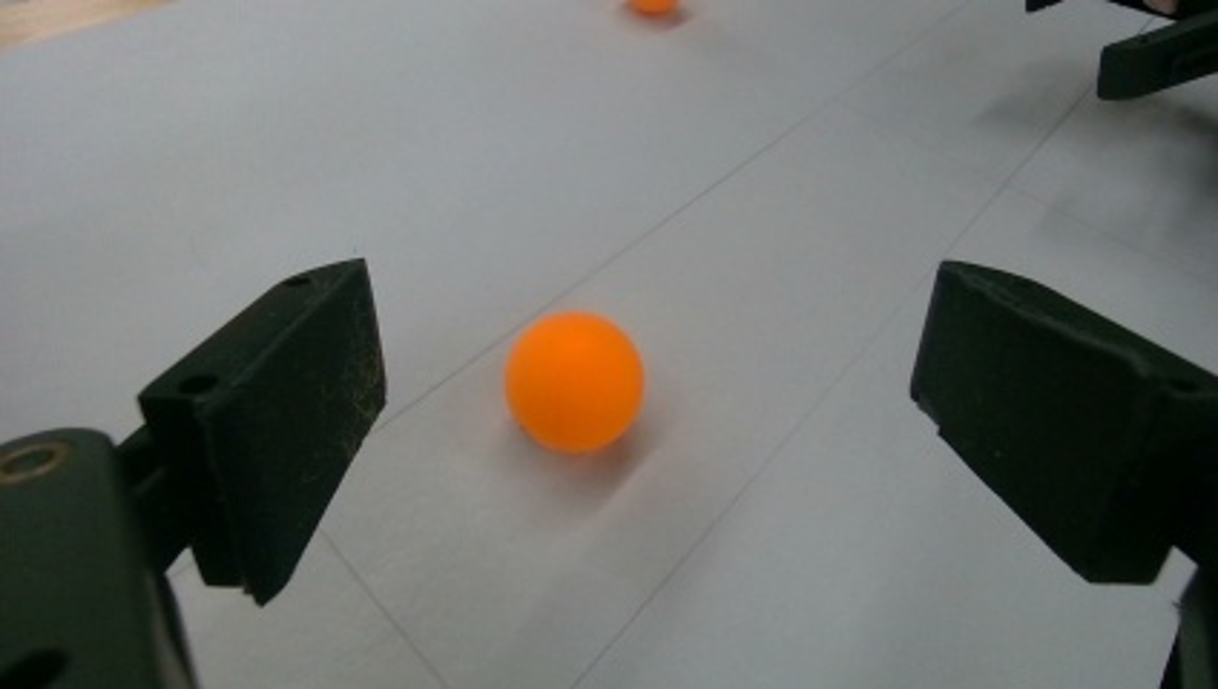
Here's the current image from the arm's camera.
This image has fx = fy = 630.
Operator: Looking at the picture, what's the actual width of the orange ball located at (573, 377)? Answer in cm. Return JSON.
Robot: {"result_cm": 3.7}
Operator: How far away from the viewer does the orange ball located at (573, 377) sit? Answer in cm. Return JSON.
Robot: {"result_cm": 16.4}
